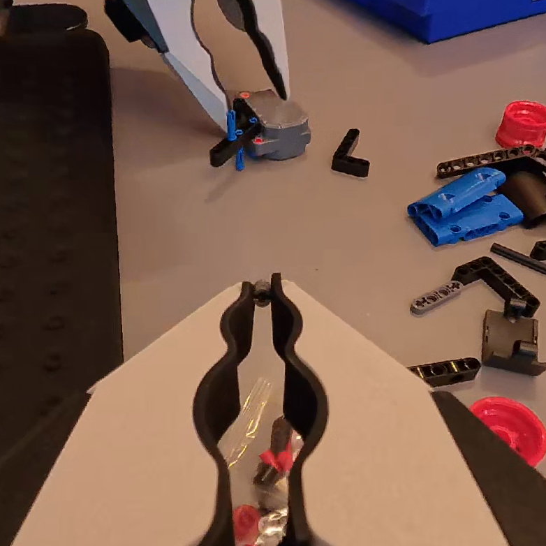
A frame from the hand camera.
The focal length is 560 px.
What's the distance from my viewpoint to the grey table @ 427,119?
Roughly 412 millimeters
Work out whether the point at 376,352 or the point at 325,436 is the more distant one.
The point at 376,352
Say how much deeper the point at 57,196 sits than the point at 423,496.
Roughly 228 millimeters
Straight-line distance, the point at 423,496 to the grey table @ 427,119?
Roughly 374 millimeters
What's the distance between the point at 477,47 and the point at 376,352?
Roughly 466 millimeters
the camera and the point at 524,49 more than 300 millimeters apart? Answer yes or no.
Yes
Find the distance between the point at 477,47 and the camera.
Roughly 499 millimeters
